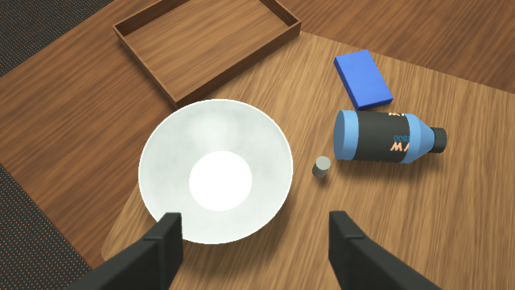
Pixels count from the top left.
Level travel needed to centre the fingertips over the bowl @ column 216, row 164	10.8 cm
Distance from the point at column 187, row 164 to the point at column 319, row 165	15.7 cm
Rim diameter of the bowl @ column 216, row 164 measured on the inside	16.0 cm
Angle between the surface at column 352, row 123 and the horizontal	0°
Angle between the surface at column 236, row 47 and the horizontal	0°
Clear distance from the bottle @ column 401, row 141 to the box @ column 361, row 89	2.3 cm
